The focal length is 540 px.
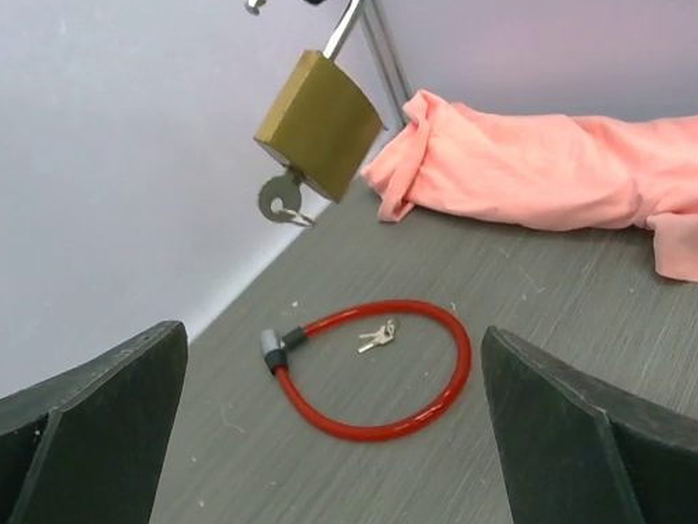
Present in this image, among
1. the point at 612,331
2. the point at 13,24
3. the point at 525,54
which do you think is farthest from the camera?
the point at 525,54

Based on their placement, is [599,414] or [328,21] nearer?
[599,414]

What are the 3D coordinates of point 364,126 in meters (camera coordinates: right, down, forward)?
(0.005, -0.049, 0.196)

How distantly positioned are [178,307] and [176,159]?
0.637ft

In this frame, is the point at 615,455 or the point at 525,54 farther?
the point at 525,54

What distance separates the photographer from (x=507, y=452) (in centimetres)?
12.4

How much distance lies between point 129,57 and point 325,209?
0.34m

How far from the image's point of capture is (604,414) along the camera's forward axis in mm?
84

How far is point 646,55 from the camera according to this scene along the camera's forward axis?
2.177ft

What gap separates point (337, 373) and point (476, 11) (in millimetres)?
539

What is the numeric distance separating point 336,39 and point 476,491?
35.2cm

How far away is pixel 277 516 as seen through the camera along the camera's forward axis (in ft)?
1.52

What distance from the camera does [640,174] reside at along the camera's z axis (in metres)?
0.54

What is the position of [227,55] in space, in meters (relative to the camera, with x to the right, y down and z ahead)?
(-0.161, -0.272, 0.718)

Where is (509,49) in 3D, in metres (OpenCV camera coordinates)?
(0.226, -0.300, 0.770)

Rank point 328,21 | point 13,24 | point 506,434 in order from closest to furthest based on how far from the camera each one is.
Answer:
point 506,434 → point 13,24 → point 328,21

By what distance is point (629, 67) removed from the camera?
684 millimetres

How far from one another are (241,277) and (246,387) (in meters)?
0.21

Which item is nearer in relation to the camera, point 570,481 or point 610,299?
point 570,481

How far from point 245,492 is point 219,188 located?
40.6cm

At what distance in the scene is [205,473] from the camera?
0.53m

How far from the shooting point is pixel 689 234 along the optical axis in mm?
476

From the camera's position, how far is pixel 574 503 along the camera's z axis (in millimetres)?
89
